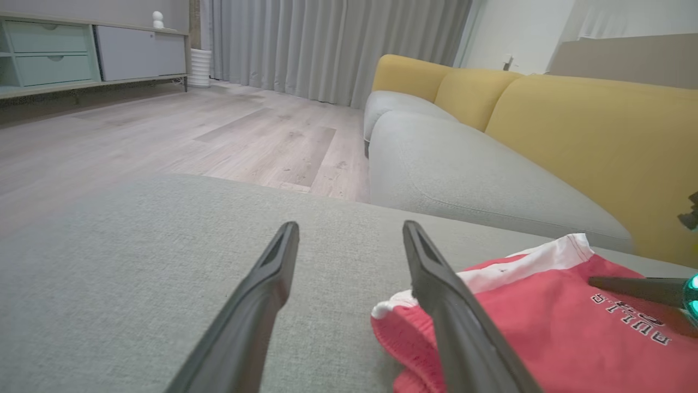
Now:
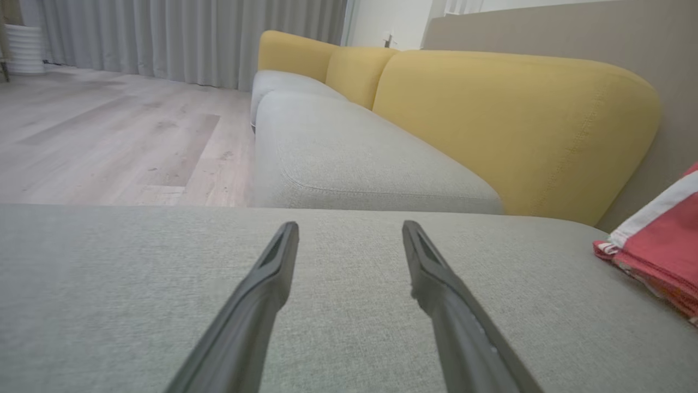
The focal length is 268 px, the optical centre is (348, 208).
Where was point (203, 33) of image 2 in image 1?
[329, 56]
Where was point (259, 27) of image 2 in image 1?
[377, 51]
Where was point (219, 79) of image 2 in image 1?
[336, 97]
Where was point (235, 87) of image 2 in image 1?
[348, 104]
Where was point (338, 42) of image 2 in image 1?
[451, 64]
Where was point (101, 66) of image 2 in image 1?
[247, 82]
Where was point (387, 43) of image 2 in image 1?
[506, 66]
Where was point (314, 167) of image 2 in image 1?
[441, 184]
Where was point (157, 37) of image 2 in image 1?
[292, 60]
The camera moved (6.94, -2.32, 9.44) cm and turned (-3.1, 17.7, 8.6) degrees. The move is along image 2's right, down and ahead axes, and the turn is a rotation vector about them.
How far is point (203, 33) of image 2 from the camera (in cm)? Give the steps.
In image 1: (329, 56)
Lens distortion: small
Corrected for the turn = (329, 56) rotated by (3.1, -17.7, -8.6) degrees = (211, 33)
Parallax in x = 211 − 203 = 8 px, too small to triangulate
Estimated depth ≈ 271.4 cm
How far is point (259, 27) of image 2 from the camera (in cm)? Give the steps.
In image 1: (377, 51)
Lens distortion: small
Corrected for the turn = (377, 51) rotated by (3.1, -17.7, -8.6) degrees = (266, 30)
Parallax in x = 266 − 259 = 7 px, too small to triangulate
Estimated depth ≈ 286.2 cm
